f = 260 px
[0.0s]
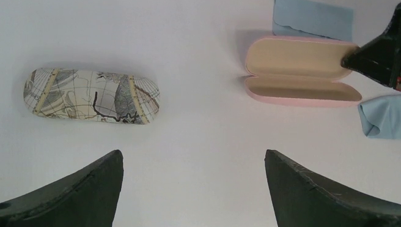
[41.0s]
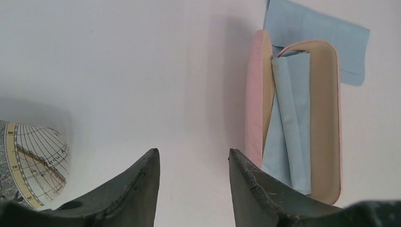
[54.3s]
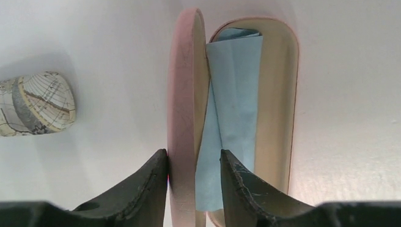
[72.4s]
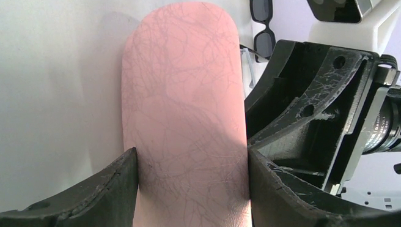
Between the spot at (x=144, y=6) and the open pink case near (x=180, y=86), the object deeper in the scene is the spot at (x=144, y=6).
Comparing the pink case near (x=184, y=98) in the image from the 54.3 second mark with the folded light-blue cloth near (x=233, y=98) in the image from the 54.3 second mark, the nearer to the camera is the pink case.
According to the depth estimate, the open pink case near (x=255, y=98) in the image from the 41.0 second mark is 22 centimetres from the camera.
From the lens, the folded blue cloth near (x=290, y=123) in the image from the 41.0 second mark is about 26 centimetres away.
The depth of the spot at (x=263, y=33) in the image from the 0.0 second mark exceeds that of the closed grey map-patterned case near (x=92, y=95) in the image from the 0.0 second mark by 10 centimetres.
